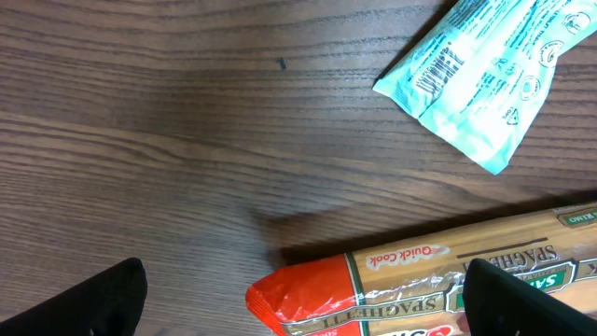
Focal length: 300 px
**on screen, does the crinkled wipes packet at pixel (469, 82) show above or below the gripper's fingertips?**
Above.

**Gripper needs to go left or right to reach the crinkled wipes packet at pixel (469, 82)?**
Right.

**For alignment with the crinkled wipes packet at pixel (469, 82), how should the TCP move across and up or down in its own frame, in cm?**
Right by 9.0 centimeters / up by 4.3 centimeters.

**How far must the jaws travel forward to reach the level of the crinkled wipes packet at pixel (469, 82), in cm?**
Around 9.2 centimeters.

